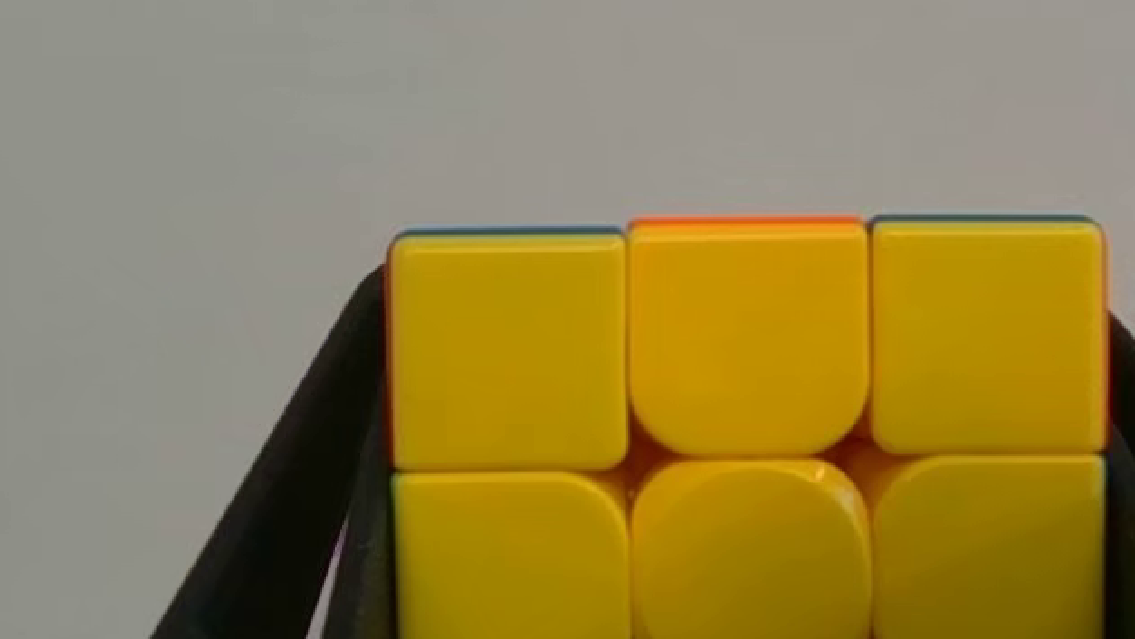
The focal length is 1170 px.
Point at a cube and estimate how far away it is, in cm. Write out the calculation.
Pixel: (504, 297)
Edge pixels: (390, 350), (625, 350)
Size in the image = 625 - 390 = 235 px
Real size: about 2.0 cm
Distance from the camera = focal length * real size / size in the image = 1170 * 2.0 / 235 = 10.0 cm
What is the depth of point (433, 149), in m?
0.214
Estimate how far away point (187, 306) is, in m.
0.205
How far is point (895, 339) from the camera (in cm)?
9.7
